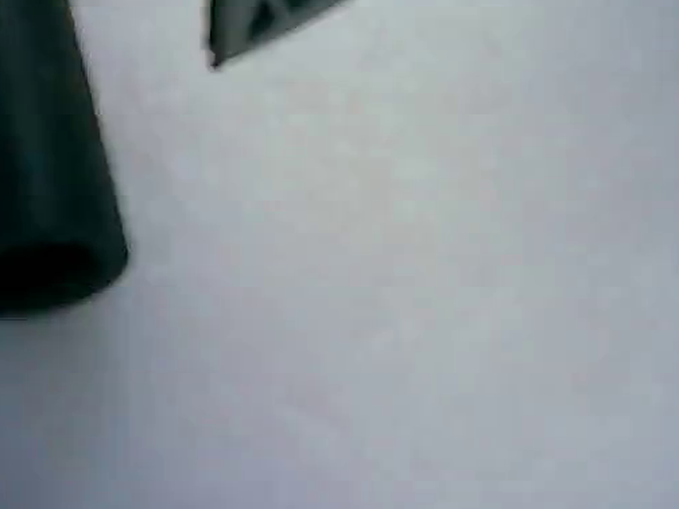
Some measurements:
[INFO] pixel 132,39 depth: 0.153 m
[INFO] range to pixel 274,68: 0.156 m
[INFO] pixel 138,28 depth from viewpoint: 0.152 m
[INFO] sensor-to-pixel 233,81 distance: 0.158 m
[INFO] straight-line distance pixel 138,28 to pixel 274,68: 0.034 m
